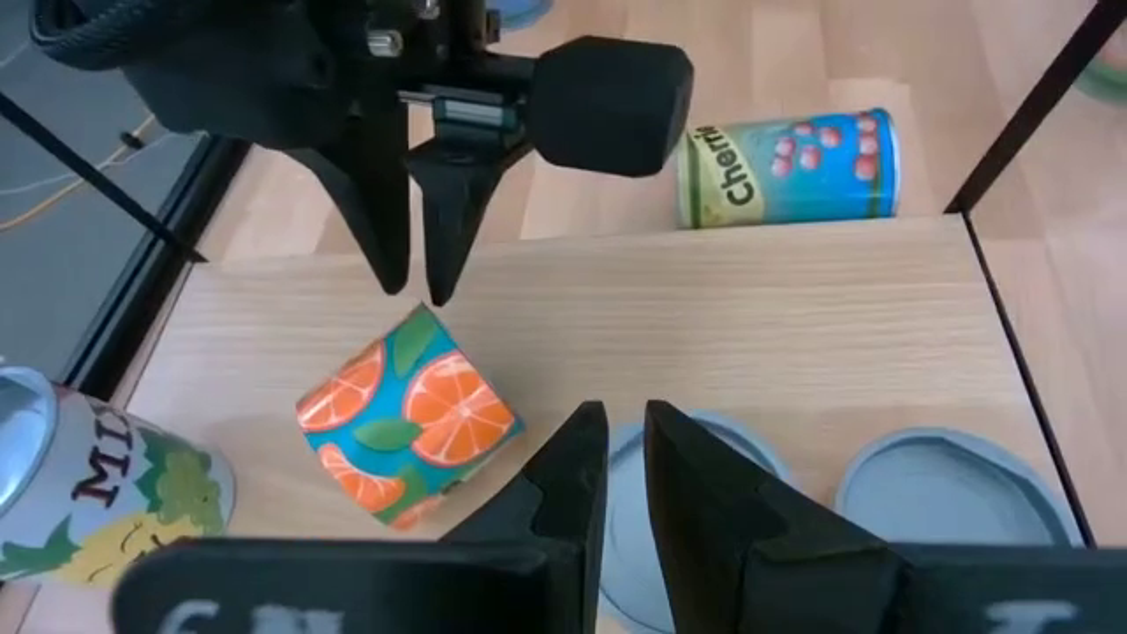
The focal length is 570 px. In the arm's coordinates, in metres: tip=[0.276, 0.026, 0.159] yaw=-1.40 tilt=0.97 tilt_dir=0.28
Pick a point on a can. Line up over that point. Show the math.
Can: pixel (796, 169)
Where the gripper would land: (641, 522)
Offset right in the picture ≈ 0.082 m
Offset up in the picture ≈ 0.161 m
Picture right, in the arm's axes = (cos(yaw), sin(yaw)) = (cos(-1.40), sin(-1.40)) = (0.170, -0.985)
Picture up, in the arm's axes = (-sin(yaw), cos(yaw)) = (0.985, 0.170)
Move = offset right · picture right + offset up · picture up = 0.082 · (0.170, -0.985) + 0.161 · (0.985, 0.170) = (0.173, -0.053) m
Target = tip + move = (0.276, 0.026) + (0.173, -0.053) = (0.449, -0.027) m
Length of the move = √(0.173² + (-0.053)²) = 0.181 m
Lined up before the move (within 0.02 m)? 0.181 ≥ 0.02, so no
